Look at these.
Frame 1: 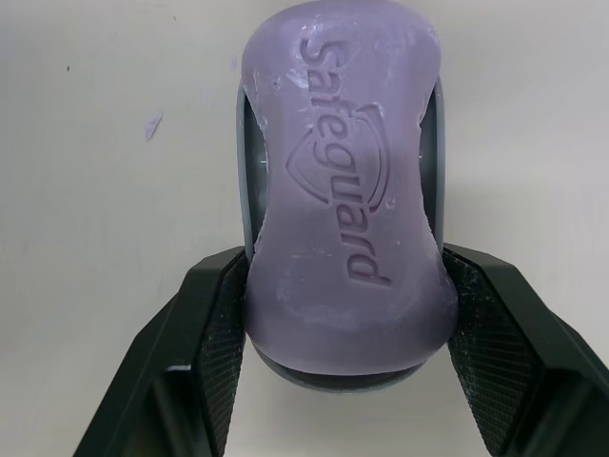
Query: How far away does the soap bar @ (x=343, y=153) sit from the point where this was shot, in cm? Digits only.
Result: 7.5
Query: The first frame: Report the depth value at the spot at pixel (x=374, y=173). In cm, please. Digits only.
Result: 7.5
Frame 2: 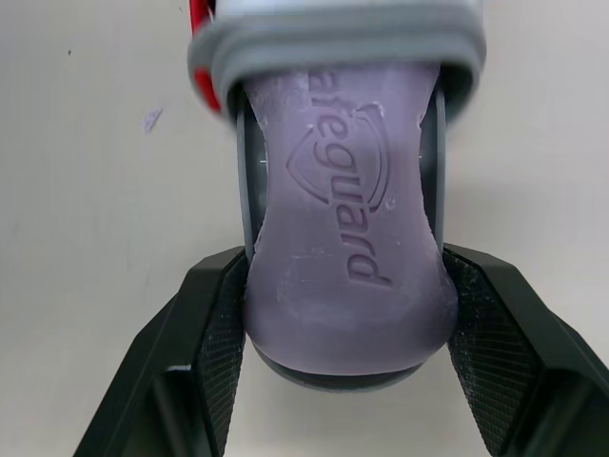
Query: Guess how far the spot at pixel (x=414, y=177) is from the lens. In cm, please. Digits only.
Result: 7.7
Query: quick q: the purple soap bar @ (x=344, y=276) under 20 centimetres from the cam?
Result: Yes.
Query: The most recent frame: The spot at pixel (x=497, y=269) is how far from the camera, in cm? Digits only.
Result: 7.5
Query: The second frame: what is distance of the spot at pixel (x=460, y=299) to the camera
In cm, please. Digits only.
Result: 8.3
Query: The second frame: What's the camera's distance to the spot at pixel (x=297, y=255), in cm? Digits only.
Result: 7.5
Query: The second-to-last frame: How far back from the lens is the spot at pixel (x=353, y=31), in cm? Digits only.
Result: 7.7
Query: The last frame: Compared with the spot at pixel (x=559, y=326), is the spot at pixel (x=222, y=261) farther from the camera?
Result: Yes.
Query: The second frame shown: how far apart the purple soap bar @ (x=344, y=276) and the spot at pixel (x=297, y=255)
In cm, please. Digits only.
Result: 1.0
